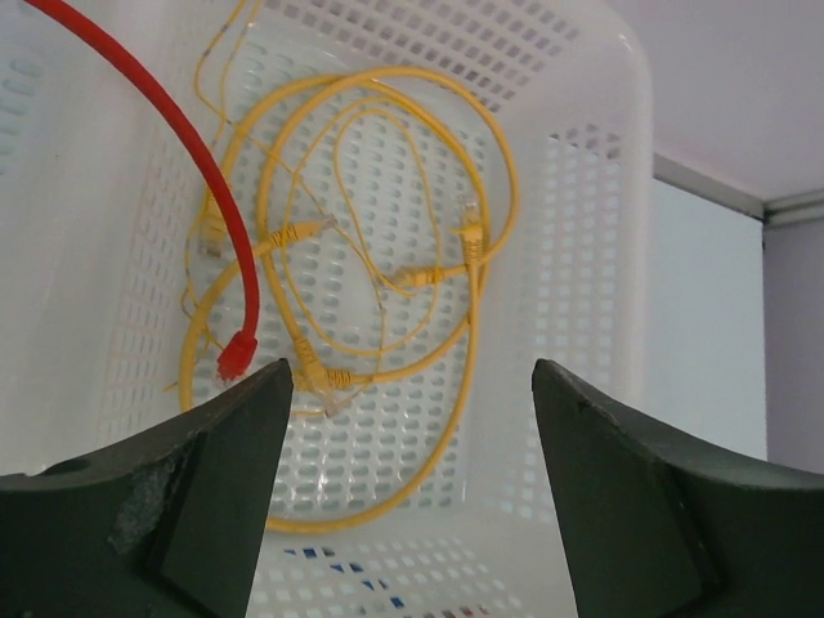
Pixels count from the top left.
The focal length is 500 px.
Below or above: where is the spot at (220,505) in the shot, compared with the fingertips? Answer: below
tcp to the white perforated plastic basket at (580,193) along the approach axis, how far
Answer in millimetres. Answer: 174
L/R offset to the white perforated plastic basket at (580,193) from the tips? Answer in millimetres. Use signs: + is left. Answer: -104
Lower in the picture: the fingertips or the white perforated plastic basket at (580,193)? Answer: the fingertips
